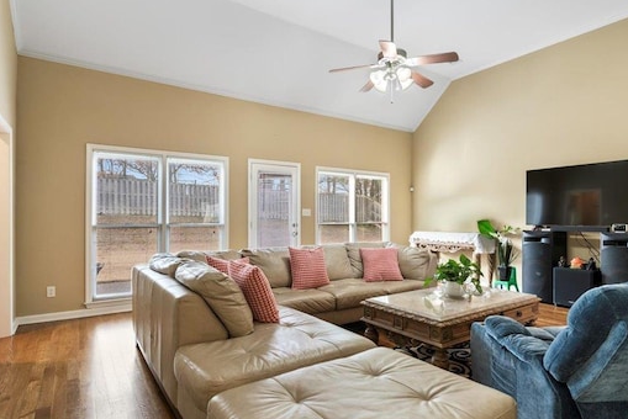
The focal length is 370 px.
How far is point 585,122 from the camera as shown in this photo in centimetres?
494

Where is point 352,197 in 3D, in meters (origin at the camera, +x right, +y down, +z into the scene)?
(0.71, -0.21, 6.86)

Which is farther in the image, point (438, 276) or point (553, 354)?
point (438, 276)

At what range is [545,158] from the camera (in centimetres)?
536

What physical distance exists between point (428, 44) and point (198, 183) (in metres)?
3.76

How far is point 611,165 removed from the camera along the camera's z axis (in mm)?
4488

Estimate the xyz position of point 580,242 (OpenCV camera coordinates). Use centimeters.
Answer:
(361, 45, 493)

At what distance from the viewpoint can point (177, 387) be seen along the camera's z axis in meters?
2.04

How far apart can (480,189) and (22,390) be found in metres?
6.23

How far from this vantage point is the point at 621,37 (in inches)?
181

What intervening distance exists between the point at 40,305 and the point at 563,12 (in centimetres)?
698

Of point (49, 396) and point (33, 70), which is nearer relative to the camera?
point (49, 396)

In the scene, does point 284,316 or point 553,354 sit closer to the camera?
point 553,354

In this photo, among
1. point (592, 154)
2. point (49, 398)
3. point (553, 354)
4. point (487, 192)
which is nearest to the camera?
point (553, 354)

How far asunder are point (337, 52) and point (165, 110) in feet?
8.25

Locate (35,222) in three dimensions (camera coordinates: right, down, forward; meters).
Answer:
(-3.09, 0.15, 4.20)

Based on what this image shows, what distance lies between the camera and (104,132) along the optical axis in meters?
4.60

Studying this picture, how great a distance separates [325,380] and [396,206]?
601 centimetres

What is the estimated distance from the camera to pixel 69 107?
14.5 feet

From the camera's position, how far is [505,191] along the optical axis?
19.2 ft

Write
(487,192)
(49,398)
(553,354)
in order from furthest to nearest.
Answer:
(487,192) > (49,398) > (553,354)

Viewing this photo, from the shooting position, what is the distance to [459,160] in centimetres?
658

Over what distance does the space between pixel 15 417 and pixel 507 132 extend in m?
6.50
